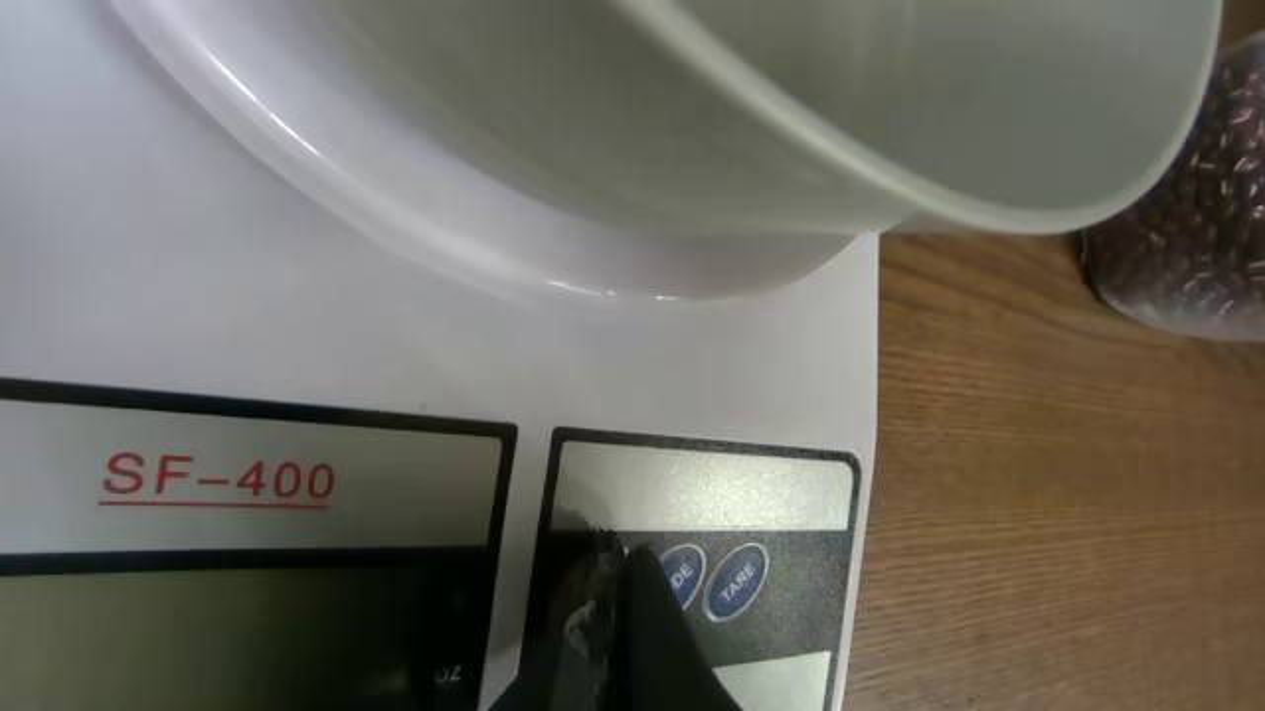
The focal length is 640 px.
Question: Give the pixel coordinates of any blue buttons.
Answer: (738, 581)

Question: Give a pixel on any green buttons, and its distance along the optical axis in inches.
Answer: I can't tell, because I don't see any green buttons.

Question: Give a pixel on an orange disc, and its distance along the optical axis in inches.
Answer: I can't spot any orange disc.

